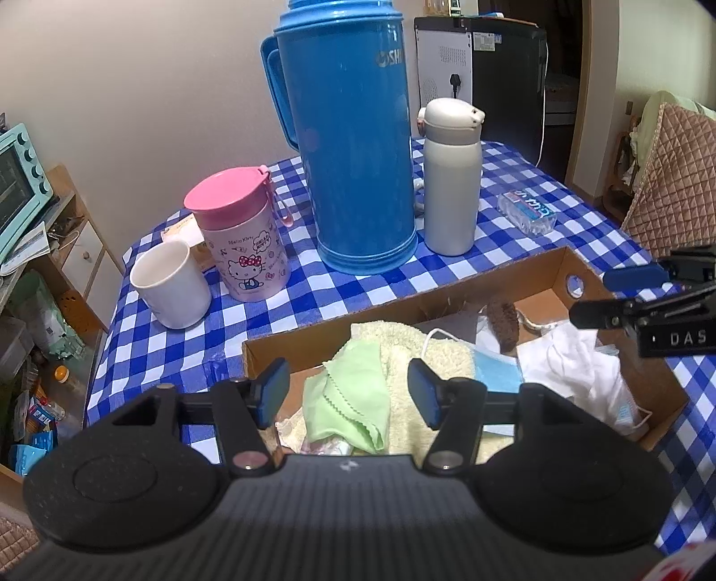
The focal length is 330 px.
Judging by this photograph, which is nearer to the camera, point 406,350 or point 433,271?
point 406,350

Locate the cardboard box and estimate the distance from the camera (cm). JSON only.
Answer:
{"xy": [448, 295], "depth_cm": 29.0}

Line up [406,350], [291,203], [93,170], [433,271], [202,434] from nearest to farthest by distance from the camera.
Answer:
1. [406,350]
2. [202,434]
3. [433,271]
4. [291,203]
5. [93,170]

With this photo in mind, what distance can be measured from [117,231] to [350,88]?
1.09 metres

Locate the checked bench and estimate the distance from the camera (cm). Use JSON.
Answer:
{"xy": [313, 295], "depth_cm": 37.9}

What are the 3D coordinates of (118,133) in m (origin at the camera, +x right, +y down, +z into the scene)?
(-0.708, -0.462, 0.767)

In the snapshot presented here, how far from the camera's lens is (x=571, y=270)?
298 millimetres

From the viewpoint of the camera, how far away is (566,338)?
0.24m

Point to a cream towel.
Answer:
[430, 358]

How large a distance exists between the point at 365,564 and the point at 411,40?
3.873 ft

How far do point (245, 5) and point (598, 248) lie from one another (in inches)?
40.16

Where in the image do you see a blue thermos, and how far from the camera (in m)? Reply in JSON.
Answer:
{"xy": [354, 134], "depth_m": 0.289}

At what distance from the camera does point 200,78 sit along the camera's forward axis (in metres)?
0.77

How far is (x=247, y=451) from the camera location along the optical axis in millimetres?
62

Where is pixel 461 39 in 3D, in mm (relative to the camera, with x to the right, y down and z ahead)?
(292, -635, 658)

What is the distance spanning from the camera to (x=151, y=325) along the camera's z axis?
15.08 inches

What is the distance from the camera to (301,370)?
30.7cm

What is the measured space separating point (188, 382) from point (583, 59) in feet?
7.46

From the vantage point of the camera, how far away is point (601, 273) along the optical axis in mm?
345

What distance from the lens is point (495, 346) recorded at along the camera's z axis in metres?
0.28

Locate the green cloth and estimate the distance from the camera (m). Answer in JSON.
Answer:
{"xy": [349, 398], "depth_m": 0.208}

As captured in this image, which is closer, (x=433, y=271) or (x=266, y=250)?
(x=266, y=250)
